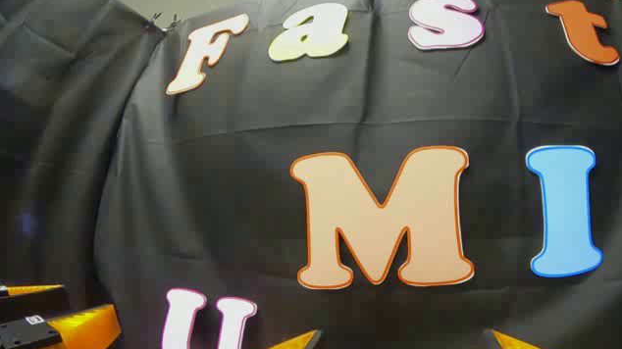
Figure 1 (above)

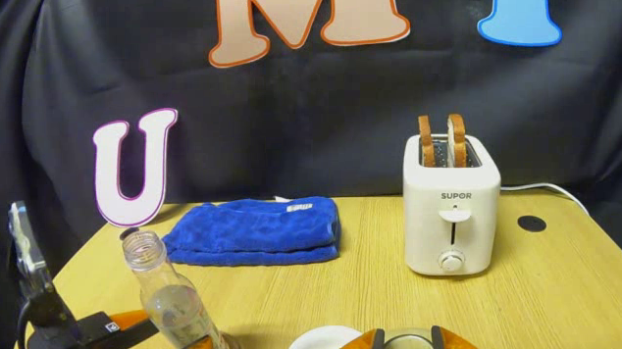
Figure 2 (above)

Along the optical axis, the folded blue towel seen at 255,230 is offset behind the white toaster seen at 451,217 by 22.3 centimetres.
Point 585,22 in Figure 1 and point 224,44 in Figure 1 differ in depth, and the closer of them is point 585,22 in Figure 1.
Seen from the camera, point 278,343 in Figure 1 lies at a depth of 67.8 centimetres.
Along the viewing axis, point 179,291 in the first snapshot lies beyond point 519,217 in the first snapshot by 26.4 centimetres.
